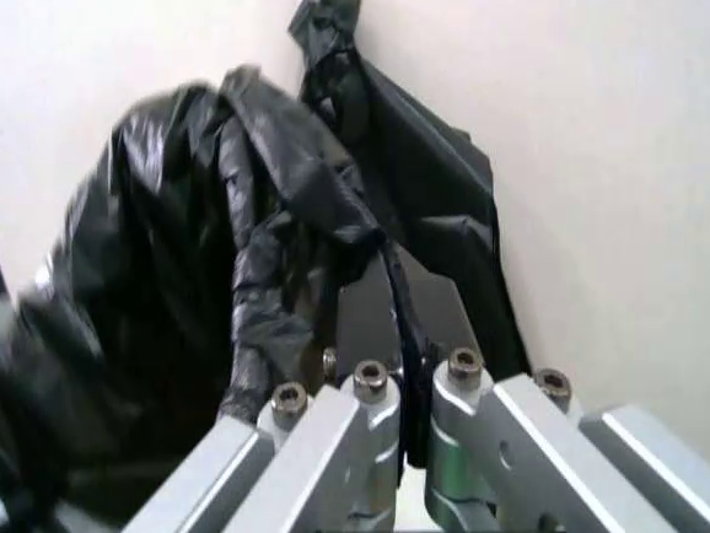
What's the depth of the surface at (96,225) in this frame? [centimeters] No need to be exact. Approx. 21 centimeters
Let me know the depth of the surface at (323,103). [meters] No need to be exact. Approx. 0.38 meters
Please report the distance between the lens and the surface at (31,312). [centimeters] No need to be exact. Approx. 24 centimeters
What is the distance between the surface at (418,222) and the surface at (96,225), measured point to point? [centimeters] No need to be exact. Approx. 24 centimeters
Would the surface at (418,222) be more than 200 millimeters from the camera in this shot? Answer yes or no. Yes
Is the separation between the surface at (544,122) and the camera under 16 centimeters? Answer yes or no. No
